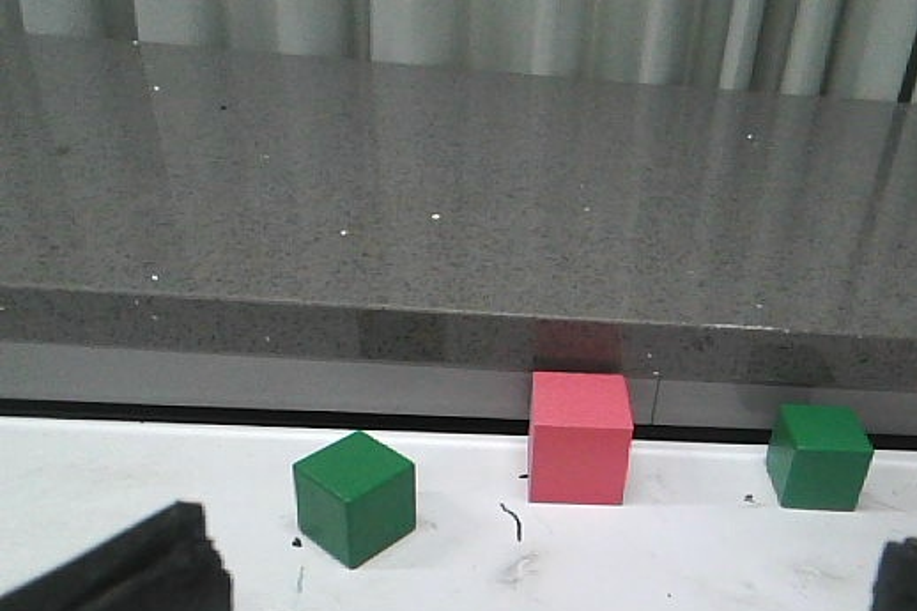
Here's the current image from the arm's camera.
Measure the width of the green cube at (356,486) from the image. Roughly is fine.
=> 7 centimeters
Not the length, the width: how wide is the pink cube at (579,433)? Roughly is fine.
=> 6 centimeters
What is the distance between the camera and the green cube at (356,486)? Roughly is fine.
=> 47 centimeters
